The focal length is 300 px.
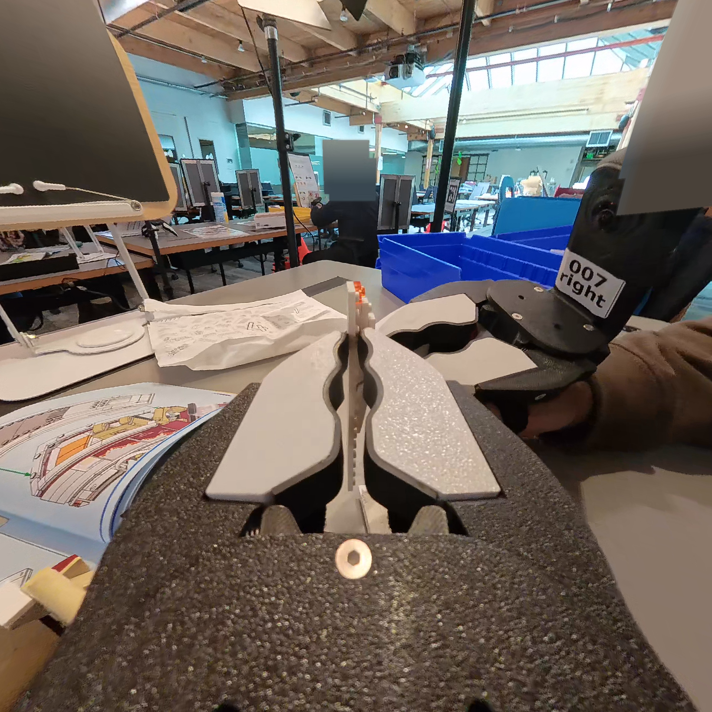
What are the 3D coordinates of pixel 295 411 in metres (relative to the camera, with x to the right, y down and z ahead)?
(-0.017, 0.016, 0.084)

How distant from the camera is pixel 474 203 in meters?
4.814

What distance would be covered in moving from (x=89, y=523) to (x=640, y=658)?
0.223m

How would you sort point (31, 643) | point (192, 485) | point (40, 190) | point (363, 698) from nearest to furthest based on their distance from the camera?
1. point (363, 698)
2. point (192, 485)
3. point (31, 643)
4. point (40, 190)

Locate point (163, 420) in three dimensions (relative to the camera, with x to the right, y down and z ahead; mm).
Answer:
(-142, 48, 221)

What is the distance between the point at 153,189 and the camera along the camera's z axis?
431 millimetres

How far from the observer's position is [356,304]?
13.3cm

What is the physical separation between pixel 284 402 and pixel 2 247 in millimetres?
2216

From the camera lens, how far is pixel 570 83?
4.728m

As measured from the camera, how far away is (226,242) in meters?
1.731

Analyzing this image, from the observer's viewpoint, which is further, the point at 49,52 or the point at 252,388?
the point at 49,52

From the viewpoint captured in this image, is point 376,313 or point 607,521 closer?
point 607,521

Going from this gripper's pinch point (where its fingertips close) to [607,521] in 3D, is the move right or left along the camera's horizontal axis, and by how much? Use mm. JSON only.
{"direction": "right", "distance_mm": 169}

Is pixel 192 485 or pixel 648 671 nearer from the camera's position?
pixel 648 671

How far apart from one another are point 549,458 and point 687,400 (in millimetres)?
100

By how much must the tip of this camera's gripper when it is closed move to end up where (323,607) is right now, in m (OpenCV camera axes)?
(-0.004, 0.047, -0.100)

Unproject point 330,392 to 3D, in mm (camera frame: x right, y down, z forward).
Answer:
(-8, 11, 94)

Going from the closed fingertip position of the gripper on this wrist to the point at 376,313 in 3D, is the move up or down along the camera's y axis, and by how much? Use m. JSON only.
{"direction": "up", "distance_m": 0.064}

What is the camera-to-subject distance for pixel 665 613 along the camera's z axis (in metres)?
0.157

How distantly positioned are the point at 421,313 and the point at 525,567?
141 mm

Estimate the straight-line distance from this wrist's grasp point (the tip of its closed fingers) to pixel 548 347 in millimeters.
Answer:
106

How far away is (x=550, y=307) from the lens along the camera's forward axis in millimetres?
186

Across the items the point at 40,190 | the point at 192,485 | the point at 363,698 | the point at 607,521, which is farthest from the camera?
the point at 40,190

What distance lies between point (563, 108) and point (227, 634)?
7.223 metres

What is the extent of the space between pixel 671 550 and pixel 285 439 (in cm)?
25.9

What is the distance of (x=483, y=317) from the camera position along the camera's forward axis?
0.624 ft

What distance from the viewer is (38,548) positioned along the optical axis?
0.573 ft
